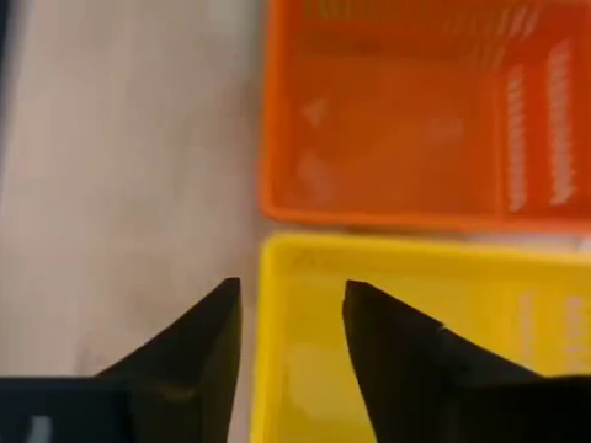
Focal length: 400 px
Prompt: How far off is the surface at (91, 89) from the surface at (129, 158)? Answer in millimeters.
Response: 45 mm or so.

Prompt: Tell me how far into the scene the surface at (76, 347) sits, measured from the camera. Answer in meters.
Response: About 0.197 m.

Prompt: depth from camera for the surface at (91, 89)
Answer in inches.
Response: Close to 8.4 in.

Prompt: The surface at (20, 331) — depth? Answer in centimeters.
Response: Around 19.4 cm.

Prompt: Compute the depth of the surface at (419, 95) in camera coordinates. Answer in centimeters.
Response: Looks like 23.5 cm.

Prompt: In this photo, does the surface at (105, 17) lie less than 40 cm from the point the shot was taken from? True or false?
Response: True

